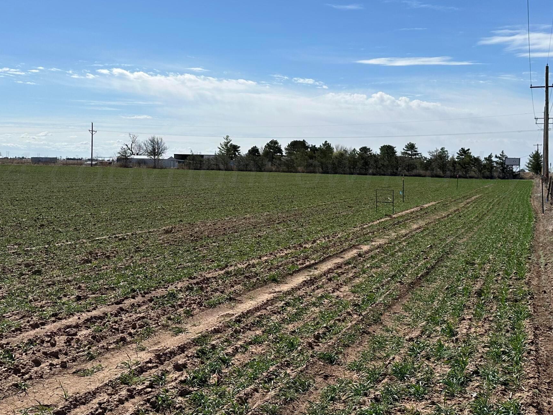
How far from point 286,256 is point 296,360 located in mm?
7184

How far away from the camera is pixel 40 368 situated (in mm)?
6266

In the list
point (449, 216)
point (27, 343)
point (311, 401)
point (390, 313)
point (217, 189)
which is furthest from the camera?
point (217, 189)

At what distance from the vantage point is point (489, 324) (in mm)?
8604

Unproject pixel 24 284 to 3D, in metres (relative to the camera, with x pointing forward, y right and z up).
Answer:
(10.08, -4.75, -1.44)

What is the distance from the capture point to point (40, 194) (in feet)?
101

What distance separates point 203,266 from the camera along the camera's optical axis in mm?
12369

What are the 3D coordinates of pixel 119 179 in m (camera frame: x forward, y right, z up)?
(54.06, -16.02, 2.80)

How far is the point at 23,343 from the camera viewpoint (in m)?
7.02

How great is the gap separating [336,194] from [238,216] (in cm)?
1766

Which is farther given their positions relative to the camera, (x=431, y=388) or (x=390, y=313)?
(x=390, y=313)

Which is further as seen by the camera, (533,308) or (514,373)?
(533,308)

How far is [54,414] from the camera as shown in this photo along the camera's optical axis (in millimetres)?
5155

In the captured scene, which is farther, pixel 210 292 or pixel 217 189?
pixel 217 189

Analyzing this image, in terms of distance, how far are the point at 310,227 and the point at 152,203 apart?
1158 cm

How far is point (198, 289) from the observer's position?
405 inches

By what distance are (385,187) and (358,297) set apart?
45.3 m

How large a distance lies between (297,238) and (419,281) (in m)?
6.01

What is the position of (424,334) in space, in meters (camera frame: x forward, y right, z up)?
(7.98, 2.12, -1.82)

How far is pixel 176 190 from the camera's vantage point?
3953 cm

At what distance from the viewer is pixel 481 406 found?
5650 millimetres

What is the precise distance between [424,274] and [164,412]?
8.15 metres

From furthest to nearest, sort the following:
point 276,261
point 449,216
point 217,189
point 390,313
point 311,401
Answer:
point 217,189, point 449,216, point 276,261, point 390,313, point 311,401
